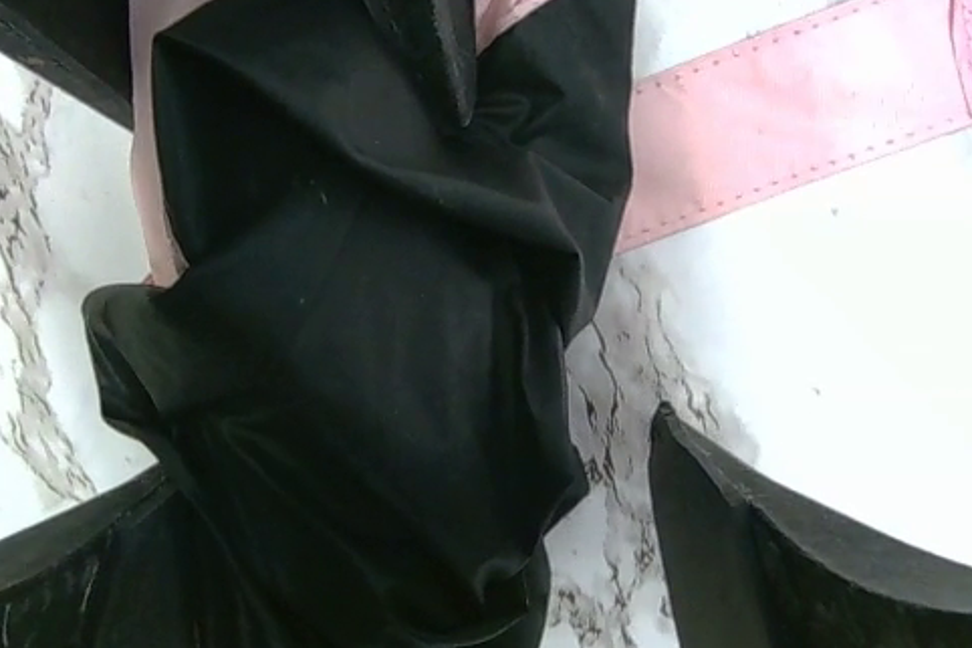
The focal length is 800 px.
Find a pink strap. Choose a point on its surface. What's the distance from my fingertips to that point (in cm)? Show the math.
Where the fingertips would meet: at (453, 438), depth ~ 14.9 cm
Pink strap: at (890, 71), depth ~ 14.9 cm
Ahead = object depth - fingertip depth = 14.9 - 14.9 = 0.0 cm
Right of the fingertips ~ 8.3 cm
Down from the fingertips ~ -6.9 cm
Total distance = sqrt(ahead**2 + right**2 + down**2) = sqrt(0.0**2 + 8.3**2 + (-6.9)**2) = 10.8 cm
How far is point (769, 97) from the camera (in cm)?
15.1
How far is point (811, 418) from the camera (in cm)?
16.5
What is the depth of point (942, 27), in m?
0.147
